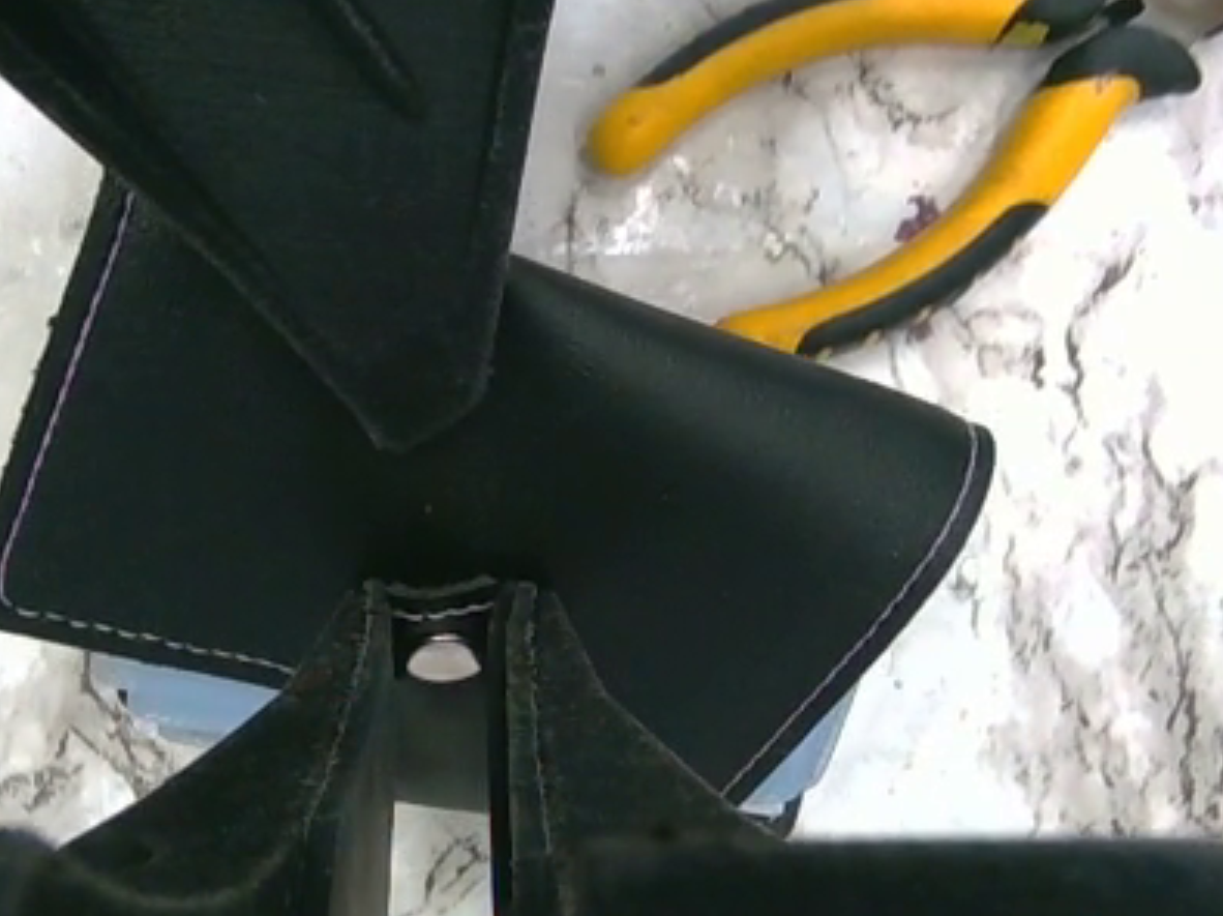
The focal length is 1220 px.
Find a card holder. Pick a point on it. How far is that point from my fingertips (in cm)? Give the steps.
Where the fingertips would meet: pixel (467, 622), depth ≈ 14.9 cm
Card holder: pixel (693, 485), depth ≈ 14.1 cm
Forward = object depth - fingertip depth = 14.1 - 14.9 = -0.8 cm
Right of the fingertips ≈ 2.6 cm
Down from the fingertips ≈ -1.7 cm
Distance = sqrt(forward^2 + right^2 + down^2) = sqrt((-0.8)^2 + 2.6^2 + (-1.7)^2) = 3.2 cm
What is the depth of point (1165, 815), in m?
0.209
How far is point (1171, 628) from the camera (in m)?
0.211
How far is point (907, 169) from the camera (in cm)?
21.2
